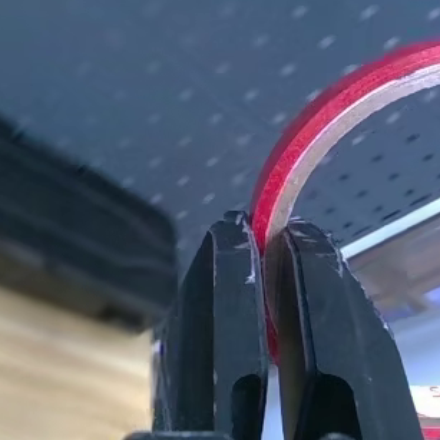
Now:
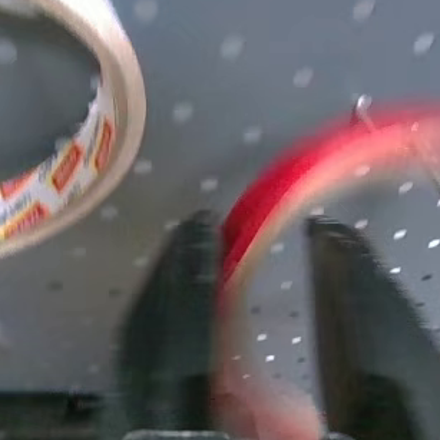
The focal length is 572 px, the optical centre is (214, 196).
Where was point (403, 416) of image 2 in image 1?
on the gripper
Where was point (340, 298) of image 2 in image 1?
on the gripper
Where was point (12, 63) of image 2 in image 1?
out of view
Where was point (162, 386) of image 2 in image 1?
on the gripper
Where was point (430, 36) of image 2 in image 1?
out of view
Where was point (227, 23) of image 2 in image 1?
out of view
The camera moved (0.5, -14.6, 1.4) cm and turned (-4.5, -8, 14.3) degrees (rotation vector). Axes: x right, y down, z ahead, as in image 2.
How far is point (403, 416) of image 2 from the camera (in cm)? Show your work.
Same point in image 1: it moves with the camera, so can't triangulate
Estimated depth ≈ 8.4 cm
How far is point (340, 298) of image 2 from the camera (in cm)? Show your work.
Same point in image 1: it moves with the camera, so can't triangulate
Estimated depth ≈ 10.5 cm
